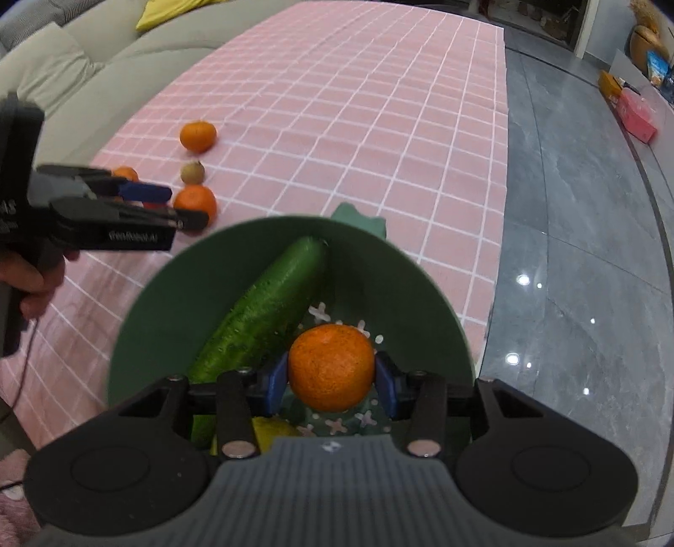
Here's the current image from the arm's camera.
(1) Along the viewing direction, how far away is the green bowl at <169, 295> (m)?
Solution: 0.177 metres
(2) Please compute the straight-line distance between the point at <358, 270> and the green bowl at <169, 295>. Answer in m.
Solution: 0.118 metres
(3) what depth is the point at <250, 234> at
Answer in m.
Solution: 0.182 metres
(4) how far away is the point at <242, 412> from the camera in this shot
Answer in m.
Solution: 0.072 metres
(5) Give me the depth of the point at <295, 107>. Answer in m.
Solution: 0.361 metres
